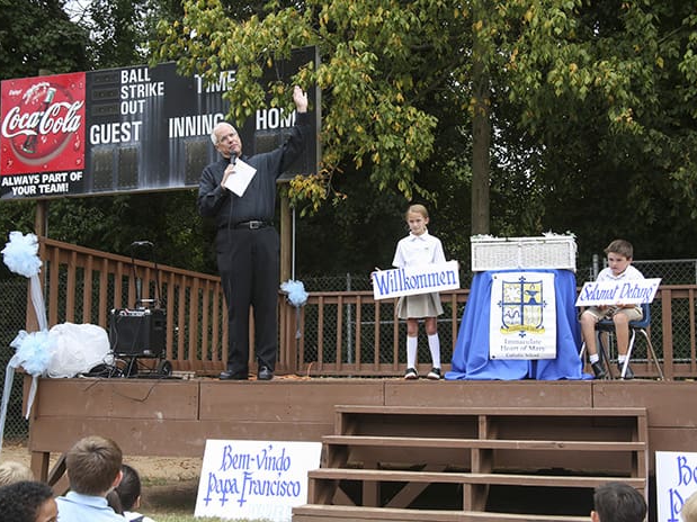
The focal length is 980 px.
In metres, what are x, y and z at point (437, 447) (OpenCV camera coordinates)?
(0.53, 1.12, 5.90)

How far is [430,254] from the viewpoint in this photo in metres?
7.16

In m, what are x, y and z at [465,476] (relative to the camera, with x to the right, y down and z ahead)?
(0.66, 1.22, 5.56)

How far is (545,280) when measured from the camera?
6.53 m

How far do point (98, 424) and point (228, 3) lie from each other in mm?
8123

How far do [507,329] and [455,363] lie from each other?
1.57ft

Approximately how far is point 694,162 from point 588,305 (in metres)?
5.26

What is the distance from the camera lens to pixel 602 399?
6041 millimetres

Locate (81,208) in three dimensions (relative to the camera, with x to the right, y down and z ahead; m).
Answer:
(-3.97, -0.78, 14.69)

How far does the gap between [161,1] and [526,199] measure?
6038 mm

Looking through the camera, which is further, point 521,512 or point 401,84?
point 401,84

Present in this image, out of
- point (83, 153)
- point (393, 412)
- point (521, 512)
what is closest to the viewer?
point (393, 412)

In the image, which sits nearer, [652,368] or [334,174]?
[652,368]

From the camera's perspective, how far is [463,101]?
40.7ft

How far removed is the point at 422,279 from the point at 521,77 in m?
3.74

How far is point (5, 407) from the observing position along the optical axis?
25.1ft

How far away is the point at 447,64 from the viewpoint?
39.1 feet

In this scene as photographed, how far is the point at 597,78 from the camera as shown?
9870 millimetres

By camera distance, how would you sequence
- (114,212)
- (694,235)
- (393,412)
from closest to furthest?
(393,412), (694,235), (114,212)

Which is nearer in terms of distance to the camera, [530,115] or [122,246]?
[530,115]

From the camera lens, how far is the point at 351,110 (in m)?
9.80

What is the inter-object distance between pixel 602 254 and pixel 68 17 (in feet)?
30.0

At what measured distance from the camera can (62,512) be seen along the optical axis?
3.21 meters
